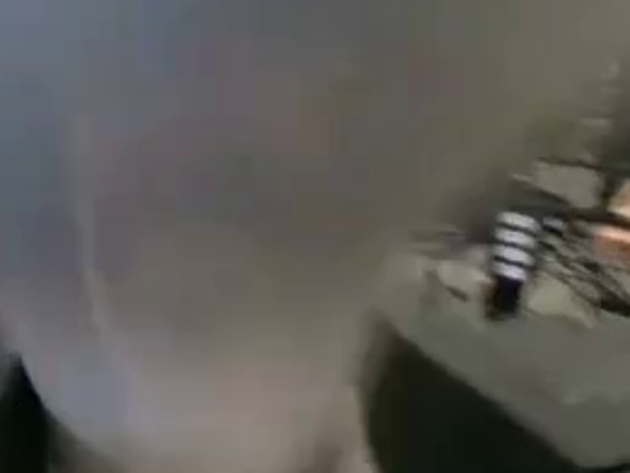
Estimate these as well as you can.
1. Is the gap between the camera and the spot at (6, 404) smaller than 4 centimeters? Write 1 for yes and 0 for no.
0
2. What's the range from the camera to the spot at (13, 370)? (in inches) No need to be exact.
roughly 3 inches
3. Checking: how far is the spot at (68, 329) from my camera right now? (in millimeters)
roughly 70 millimeters
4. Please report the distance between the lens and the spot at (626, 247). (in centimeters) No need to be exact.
roughly 191 centimeters
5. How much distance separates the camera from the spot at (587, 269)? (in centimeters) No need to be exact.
roughly 199 centimeters
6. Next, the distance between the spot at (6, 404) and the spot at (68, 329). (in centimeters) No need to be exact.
roughly 1 centimeter
